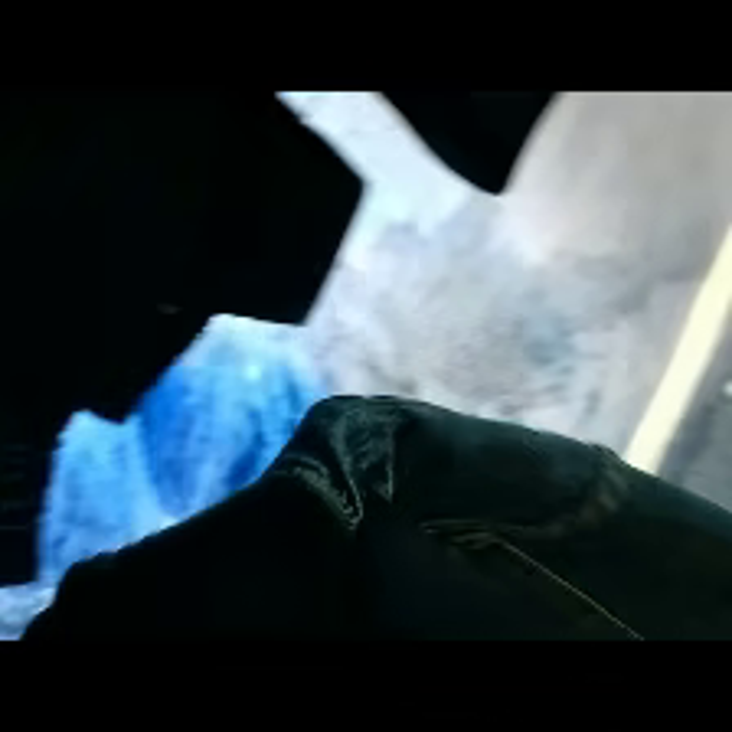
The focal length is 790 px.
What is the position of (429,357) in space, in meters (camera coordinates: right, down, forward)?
(0.038, -0.009, 0.340)

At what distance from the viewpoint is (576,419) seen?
379 millimetres

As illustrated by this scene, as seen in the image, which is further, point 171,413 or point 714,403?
point 714,403

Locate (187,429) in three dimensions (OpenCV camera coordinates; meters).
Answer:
(-0.058, 0.019, 0.295)

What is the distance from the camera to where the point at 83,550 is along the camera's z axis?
283mm

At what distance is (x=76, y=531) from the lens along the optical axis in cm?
28.1

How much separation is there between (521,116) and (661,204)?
5.25 inches

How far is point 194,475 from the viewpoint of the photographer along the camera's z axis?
297mm

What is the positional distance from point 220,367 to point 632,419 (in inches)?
8.54

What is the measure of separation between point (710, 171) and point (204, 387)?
0.957 ft

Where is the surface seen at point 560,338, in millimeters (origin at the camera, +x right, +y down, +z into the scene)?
(104, -19, 372)

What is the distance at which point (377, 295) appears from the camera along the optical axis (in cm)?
32.7

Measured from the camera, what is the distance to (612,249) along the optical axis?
15.12 inches

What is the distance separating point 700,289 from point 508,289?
0.126 metres

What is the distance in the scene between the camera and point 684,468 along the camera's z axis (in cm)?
41.4

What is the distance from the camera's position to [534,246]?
362mm

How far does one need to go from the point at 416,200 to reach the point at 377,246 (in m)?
0.028

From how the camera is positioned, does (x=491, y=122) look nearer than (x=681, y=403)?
Yes

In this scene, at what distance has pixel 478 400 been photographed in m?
0.352

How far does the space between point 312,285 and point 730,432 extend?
0.956ft
